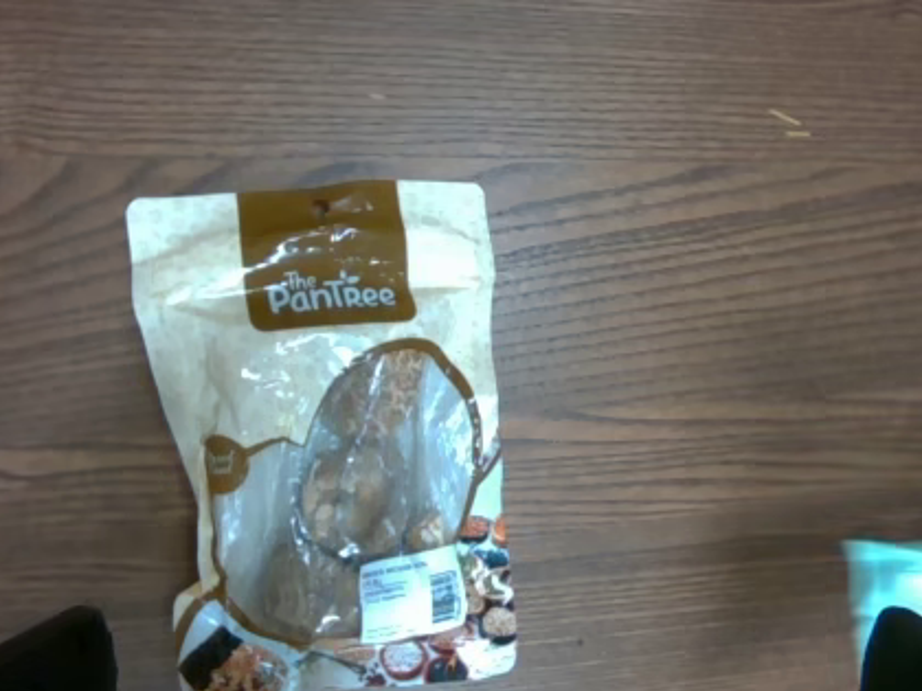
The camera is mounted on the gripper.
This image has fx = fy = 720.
Prompt: Which way, right or left, should you tell someone standing behind the camera and facing the same way to turn so the bag @ 315,288 is straight ahead?
Response: left

Prompt: Sliding the bag @ 315,288 straight sideways out of the frame, which way is the longer trip, right or left?
Response: right

